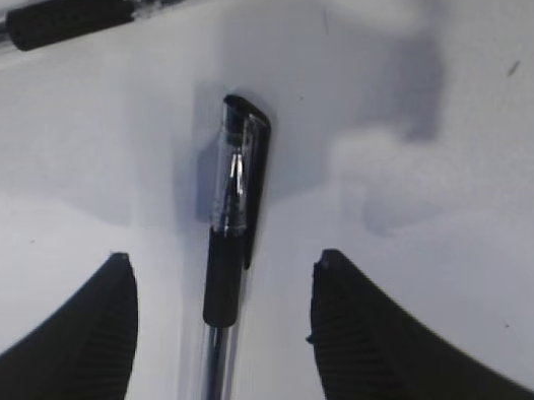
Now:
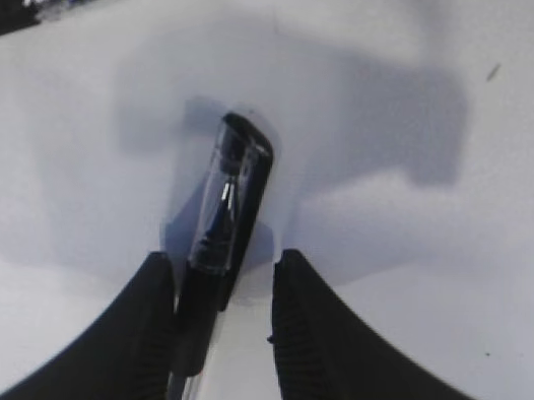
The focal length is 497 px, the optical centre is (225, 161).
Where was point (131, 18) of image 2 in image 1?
[206, 18]
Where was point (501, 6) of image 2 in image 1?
[522, 12]
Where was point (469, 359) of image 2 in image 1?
[491, 331]
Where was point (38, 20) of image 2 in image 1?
[132, 18]
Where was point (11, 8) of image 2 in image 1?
[113, 7]
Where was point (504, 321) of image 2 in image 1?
[523, 296]
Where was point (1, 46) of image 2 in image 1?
[99, 39]
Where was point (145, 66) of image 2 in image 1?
[215, 58]
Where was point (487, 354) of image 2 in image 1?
[508, 327]
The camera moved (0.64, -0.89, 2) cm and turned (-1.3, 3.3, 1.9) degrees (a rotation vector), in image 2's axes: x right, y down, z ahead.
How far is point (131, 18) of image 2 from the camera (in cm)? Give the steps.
Same point in image 1: (206, 18)
Lens distortion: small
Without the rotation = (206, 18) rotated by (1.3, -3.3, -1.9) degrees = (172, 6)
Disparity in x = 172 − 131 = 41 px
Pixels from centre = 172 − 225 = -53 px
Depth = (focal length × move right − pixels from centre × move ahead) ÷ disparity = (497 × 0.64 − (-53) × 2) ÷ 41 = (318.08 − (-106)) ÷ 41 = 424.08 ÷ 41 = 10.3 cm
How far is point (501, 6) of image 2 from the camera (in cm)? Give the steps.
Same point in image 1: (522, 12)
Lens distortion: small
Without the rotation = (522, 12) rotated by (1.3, -3.3, -1.9) degrees = (481, -5)
Disparity in x = 481 − 501 = -20 px
Pixels from centre = 481 − 225 = 256 px
Depth = (focal length × move right − pixels from centre × move ahead) ÷ disparity = (497 × 0.64 − 256 × 2) ÷ (-20) = (318.08 − 512) ÷ (-20) = -193.92 ÷ (-20) = 9.7 cm
